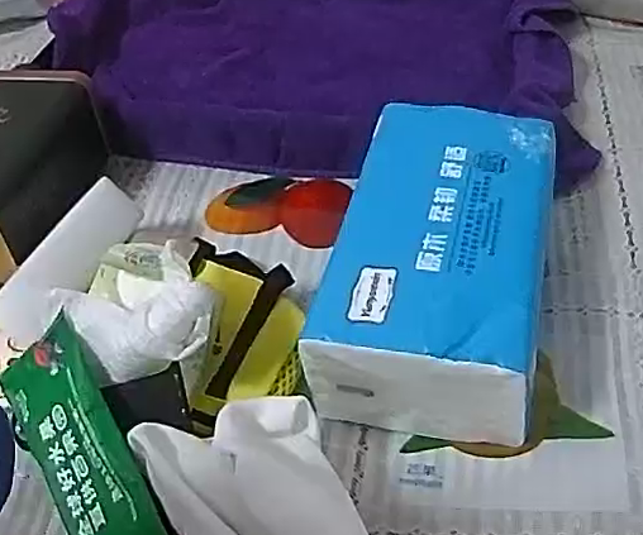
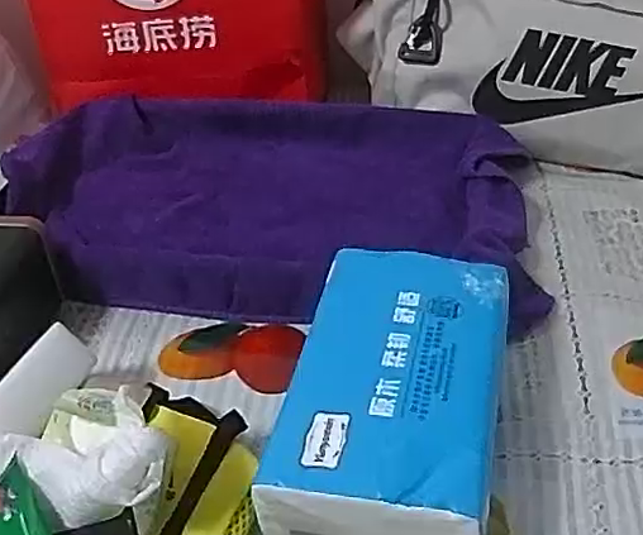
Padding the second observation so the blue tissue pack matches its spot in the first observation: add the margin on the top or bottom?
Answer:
bottom
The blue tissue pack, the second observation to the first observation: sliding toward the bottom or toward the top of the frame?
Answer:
toward the top
